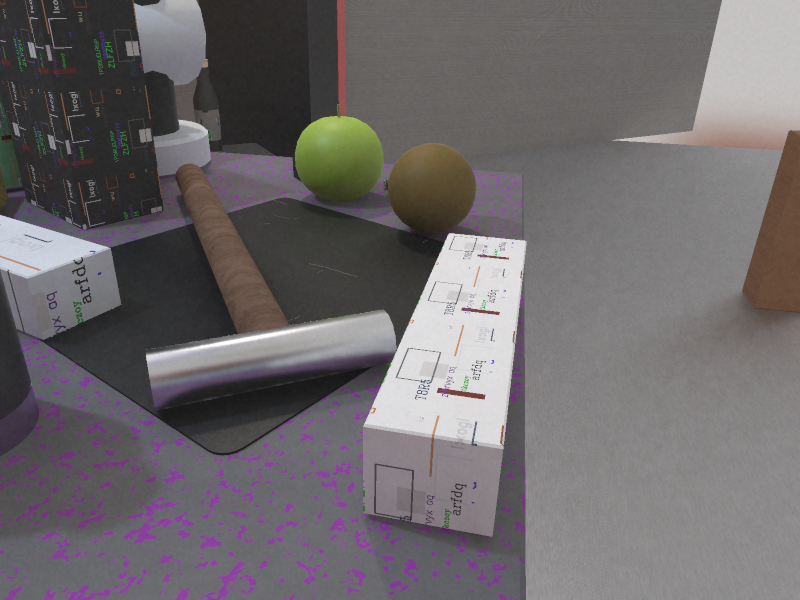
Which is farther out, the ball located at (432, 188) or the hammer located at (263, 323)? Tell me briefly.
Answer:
the ball
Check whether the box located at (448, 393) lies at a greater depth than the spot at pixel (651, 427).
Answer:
no
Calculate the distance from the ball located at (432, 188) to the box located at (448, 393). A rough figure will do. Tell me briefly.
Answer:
approx 25 centimetres
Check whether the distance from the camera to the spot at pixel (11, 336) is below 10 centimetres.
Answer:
no
